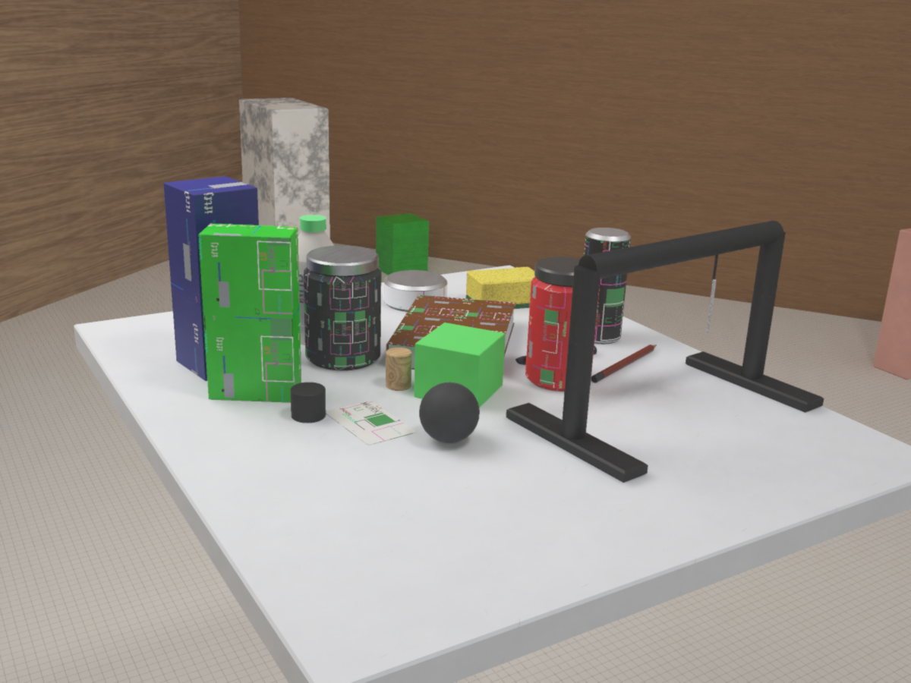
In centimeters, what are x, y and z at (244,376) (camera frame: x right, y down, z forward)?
(-21.2, 3.5, 96.7)

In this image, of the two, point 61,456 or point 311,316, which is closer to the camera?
point 311,316

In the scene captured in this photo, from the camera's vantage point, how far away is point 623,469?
84.1 centimetres

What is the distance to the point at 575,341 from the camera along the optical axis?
86.1cm

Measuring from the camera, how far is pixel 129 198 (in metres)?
4.072

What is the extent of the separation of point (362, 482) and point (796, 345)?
121.34 inches

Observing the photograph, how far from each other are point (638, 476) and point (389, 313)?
0.492 metres

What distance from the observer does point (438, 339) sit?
3.252 ft

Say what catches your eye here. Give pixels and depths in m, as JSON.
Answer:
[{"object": "can", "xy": [411, 287], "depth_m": 1.245}, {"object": "ball", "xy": [449, 412], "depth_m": 0.872}]

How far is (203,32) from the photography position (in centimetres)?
434.9

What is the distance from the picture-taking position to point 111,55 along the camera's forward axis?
383.9 cm

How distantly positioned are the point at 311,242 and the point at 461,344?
238 mm

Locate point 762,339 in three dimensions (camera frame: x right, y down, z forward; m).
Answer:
(0.329, -0.002, 1.032)

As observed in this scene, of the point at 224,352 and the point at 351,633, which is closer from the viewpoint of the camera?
the point at 351,633

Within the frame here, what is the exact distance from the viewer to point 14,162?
3.477m

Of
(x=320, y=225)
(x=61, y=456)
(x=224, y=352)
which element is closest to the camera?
(x=224, y=352)

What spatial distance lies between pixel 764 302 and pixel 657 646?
3.651 feet

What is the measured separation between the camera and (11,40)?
3382 mm
